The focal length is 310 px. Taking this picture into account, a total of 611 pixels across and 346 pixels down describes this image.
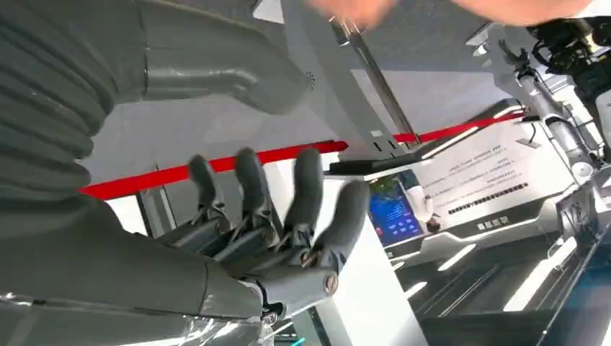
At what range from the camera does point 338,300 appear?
311.6 cm

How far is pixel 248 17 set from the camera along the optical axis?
5.195ft

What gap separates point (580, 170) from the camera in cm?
148.8

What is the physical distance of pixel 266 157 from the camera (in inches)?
43.81

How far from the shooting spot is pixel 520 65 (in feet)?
5.33

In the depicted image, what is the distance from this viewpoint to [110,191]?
2.797 ft

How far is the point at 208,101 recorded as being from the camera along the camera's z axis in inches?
85.79

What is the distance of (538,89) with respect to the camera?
1585 mm
